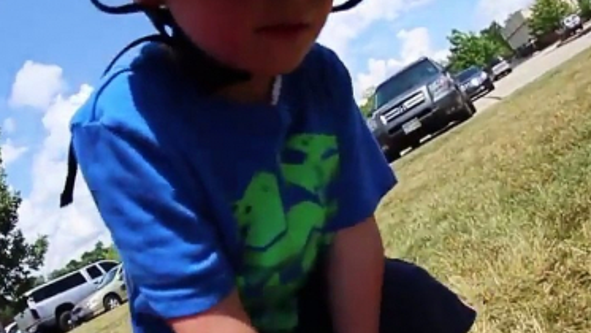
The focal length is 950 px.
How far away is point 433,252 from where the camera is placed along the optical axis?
395 centimetres

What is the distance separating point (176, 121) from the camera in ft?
5.41

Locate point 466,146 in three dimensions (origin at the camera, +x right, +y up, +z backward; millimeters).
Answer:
(1733, 202, -9662)

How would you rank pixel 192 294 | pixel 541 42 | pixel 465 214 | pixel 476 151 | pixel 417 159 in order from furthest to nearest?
pixel 541 42 > pixel 417 159 > pixel 476 151 > pixel 465 214 > pixel 192 294

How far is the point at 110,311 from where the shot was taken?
26760mm

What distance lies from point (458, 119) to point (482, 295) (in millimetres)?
15570

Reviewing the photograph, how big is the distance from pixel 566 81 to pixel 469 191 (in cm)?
628

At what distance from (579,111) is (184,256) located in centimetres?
498

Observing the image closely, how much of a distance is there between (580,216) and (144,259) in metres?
2.07

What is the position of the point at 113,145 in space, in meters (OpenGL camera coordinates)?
(-0.31, 0.04, -1.61)

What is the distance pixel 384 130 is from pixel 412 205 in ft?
36.4

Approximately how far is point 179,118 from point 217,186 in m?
0.14

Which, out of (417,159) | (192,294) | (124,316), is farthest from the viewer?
(124,316)

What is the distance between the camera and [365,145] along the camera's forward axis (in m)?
2.03

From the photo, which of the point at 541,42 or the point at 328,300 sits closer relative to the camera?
the point at 328,300

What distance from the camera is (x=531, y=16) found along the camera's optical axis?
76.0m

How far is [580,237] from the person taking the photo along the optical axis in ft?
9.99

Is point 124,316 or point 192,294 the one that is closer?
point 192,294

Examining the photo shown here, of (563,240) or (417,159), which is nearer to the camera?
(563,240)

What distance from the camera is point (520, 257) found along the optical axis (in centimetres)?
311

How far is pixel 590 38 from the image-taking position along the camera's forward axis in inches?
1061

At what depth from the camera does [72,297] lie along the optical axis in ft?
96.6

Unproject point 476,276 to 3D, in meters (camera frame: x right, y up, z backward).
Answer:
(0.60, -0.37, -3.21)
